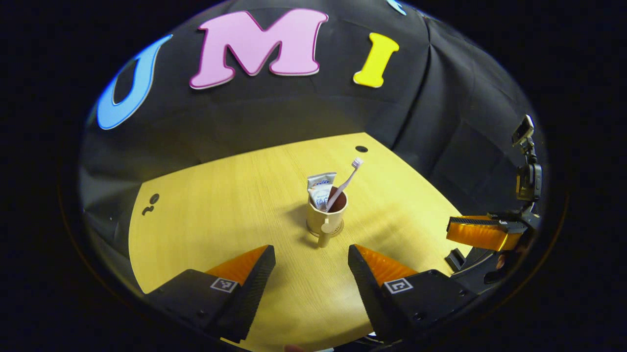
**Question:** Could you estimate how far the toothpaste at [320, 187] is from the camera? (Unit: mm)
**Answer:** 271 millimetres

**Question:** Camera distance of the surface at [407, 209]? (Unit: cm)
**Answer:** 41.5 centimetres

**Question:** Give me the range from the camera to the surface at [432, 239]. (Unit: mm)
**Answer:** 334 millimetres

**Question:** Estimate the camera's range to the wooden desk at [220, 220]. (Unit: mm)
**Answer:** 349 millimetres

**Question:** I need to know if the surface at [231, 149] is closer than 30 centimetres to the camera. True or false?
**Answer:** False

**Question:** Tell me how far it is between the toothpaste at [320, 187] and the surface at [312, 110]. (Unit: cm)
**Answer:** 36.5 centimetres

